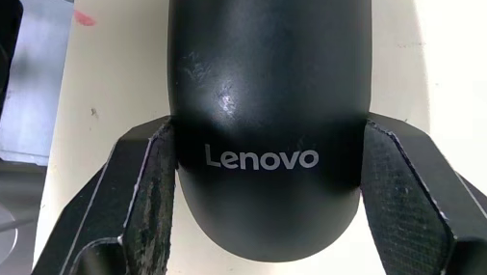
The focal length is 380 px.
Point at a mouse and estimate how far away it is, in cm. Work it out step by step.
Position in the image: (269, 15)
Edges: (168, 67), (371, 67)
Apparent size = 371 - 168 = 203 px
True size: about 5.1 cm
Depth = focal length * true size / apparent size = 380 * 5.1 / 203 = 9.5 cm
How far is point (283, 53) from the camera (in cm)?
8.4
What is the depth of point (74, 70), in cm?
14.5
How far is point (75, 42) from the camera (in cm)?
14.5
